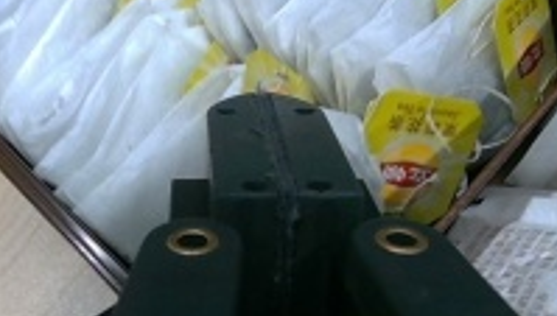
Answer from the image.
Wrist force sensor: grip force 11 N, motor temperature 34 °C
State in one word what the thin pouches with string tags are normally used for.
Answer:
Brewing
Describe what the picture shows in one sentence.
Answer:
A dark gripper is positioned over a brown-edged tray filled with white tea bags that have yellow tags.
What's the range from the camera to point <424, 174>?
Answer:
Approx. 5.4 inches.
Range to the white tea bags at <186, 37>?
Answer:
Approx. 5.8 inches.
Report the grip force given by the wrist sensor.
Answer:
11 N
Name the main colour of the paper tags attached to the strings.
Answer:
Yellow
